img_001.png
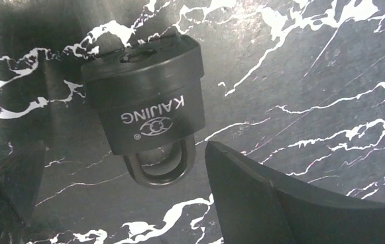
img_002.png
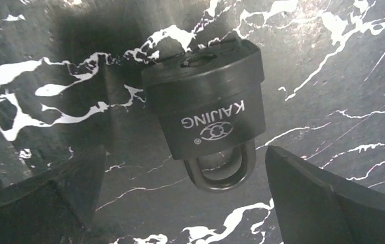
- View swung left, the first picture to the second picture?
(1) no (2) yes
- 2
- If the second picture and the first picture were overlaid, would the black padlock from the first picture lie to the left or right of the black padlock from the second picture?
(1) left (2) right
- 1
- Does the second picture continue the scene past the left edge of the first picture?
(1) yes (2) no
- 1
